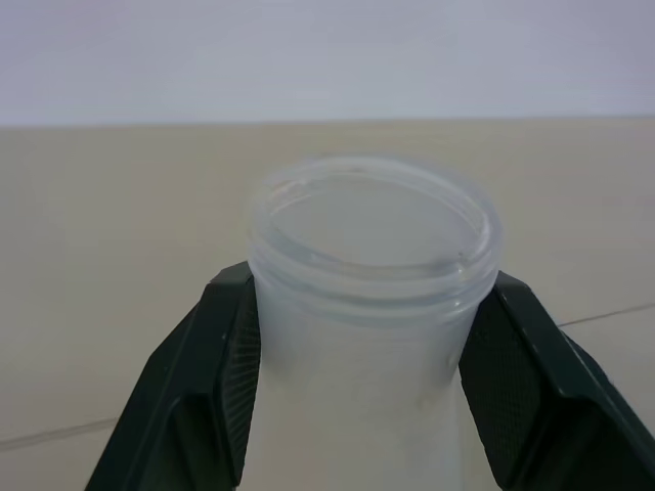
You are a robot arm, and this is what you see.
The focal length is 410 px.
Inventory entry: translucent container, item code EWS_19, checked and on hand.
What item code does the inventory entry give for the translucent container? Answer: EWS_19
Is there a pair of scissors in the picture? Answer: No, there are no scissors in view.
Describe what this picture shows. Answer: Two black gripper fingers hold a translucent, whitish cylindrical container with a round rim above a beige surface.
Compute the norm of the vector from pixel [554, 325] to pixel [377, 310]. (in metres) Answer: Around 0.029 meters, point to point.
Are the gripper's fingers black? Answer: Yes, both gripper fingers are black.
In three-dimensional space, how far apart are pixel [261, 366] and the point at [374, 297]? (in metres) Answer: Looks like 0.034 meters.
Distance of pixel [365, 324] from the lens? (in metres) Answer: Approximately 0.067 meters.
